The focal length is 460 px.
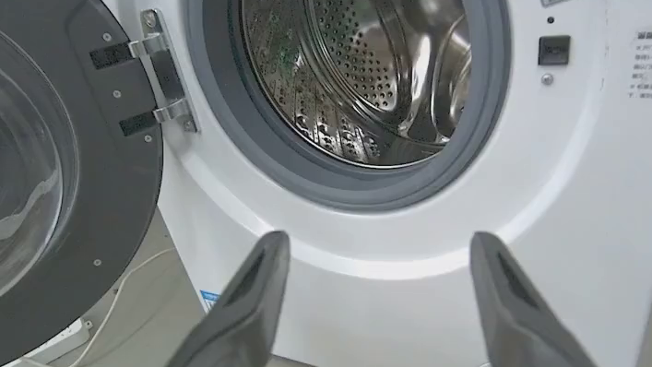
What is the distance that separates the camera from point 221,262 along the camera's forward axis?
25.45 inches

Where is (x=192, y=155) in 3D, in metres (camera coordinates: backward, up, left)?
(-0.588, 0.034, 0.166)

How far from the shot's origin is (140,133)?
521 mm

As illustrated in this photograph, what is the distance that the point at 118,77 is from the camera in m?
0.497

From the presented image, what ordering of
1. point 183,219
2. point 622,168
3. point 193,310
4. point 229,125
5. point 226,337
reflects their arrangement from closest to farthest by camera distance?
point 226,337, point 622,168, point 229,125, point 183,219, point 193,310

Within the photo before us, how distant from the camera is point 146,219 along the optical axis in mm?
547

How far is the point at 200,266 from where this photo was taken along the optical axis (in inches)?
26.70

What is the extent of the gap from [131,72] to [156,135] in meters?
0.070

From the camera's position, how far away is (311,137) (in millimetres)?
604

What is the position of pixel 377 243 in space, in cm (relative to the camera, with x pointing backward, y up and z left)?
(-51.0, -6.9, -5.9)

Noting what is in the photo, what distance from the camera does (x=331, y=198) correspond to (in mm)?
515

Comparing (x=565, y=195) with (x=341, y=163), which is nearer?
(x=565, y=195)

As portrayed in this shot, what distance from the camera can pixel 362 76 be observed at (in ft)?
2.704

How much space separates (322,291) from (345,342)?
0.294ft

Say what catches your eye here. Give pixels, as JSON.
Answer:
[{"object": "white power strip", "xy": [19, 365]}]

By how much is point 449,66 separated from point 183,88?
1.412 feet

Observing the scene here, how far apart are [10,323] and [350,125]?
0.567 meters

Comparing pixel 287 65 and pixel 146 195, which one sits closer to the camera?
pixel 146 195
